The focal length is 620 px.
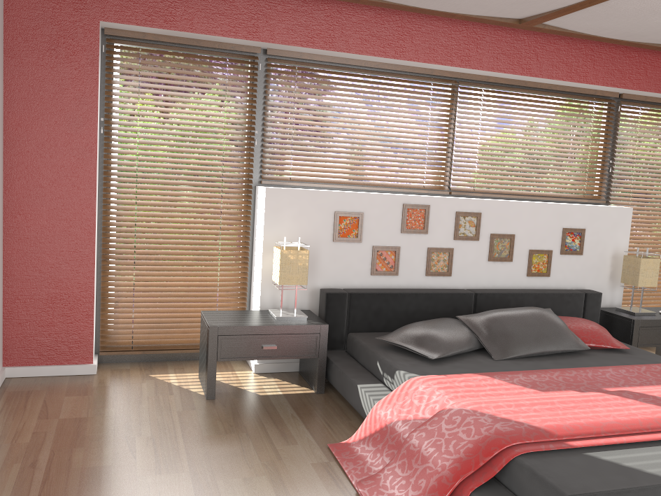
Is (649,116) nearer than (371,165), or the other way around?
(371,165)

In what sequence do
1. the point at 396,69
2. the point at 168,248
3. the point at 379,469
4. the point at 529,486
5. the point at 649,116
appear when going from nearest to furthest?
the point at 529,486, the point at 379,469, the point at 168,248, the point at 396,69, the point at 649,116

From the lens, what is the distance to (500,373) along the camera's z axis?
10.4 feet

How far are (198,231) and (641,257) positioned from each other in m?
3.31

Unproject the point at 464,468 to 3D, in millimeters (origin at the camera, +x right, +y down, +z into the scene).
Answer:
(496, 817, 2304)

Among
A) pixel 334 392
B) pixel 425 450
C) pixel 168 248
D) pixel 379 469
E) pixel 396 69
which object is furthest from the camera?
pixel 396 69

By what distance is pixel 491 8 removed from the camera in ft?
12.1

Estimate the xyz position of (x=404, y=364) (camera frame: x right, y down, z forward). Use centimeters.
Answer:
(40, 63, 334)

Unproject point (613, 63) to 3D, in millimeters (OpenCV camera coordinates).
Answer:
(2140, -1399, 4710)

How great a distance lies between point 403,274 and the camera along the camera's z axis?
168 inches

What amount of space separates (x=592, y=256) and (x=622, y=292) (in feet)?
1.42

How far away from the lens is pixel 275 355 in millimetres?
3595

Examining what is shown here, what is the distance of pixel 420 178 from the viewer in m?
4.51

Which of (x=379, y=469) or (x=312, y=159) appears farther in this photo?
(x=312, y=159)

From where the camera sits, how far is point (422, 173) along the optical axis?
452 cm

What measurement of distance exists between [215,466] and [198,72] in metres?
2.45

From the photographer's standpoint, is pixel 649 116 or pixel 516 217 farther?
pixel 649 116

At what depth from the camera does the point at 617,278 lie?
4852 millimetres

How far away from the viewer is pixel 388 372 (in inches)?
132

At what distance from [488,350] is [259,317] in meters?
1.36

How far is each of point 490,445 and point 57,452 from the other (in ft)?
6.12

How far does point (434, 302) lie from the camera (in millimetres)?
4157

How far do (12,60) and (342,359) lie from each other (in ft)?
8.37
